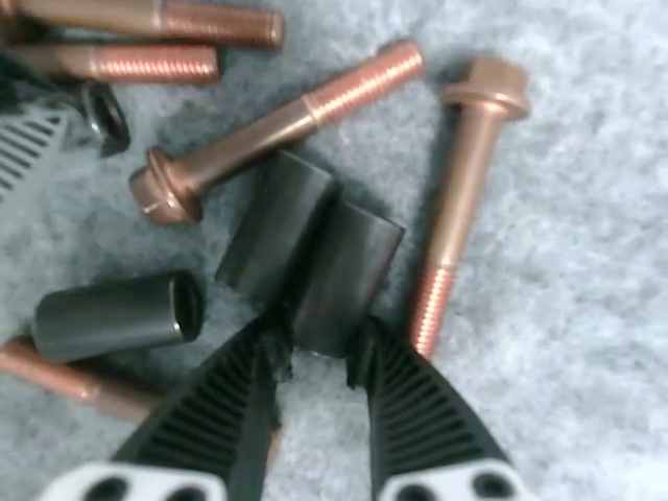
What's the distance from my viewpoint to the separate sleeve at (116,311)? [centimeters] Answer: 11.5 cm
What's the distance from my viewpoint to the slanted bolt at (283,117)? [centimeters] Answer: 11.7 cm
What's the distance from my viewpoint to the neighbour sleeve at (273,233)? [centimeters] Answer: 11.4 cm
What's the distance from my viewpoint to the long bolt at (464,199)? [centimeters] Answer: 11.7 cm
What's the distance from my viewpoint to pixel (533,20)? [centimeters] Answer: 12.2 cm
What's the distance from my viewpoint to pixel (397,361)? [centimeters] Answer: 10.5 cm
